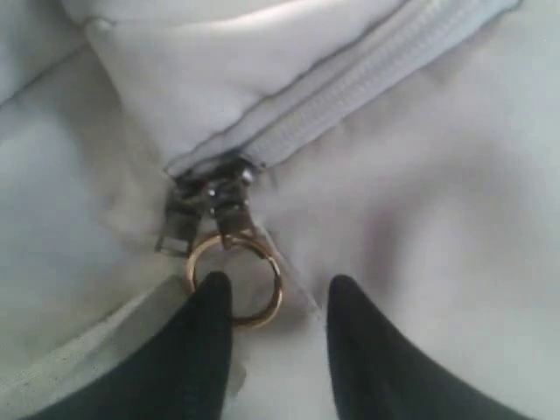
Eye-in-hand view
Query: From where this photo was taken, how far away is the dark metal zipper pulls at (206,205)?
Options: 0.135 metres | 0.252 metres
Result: 0.135 metres
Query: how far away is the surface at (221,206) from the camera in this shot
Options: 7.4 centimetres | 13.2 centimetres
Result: 13.2 centimetres
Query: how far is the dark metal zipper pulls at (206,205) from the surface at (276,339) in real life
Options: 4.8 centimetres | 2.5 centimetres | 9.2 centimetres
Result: 4.8 centimetres
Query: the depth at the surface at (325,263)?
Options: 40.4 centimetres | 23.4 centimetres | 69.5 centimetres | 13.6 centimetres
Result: 13.6 centimetres
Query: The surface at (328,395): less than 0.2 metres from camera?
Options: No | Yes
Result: Yes
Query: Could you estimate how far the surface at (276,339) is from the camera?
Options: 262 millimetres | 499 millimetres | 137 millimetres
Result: 137 millimetres
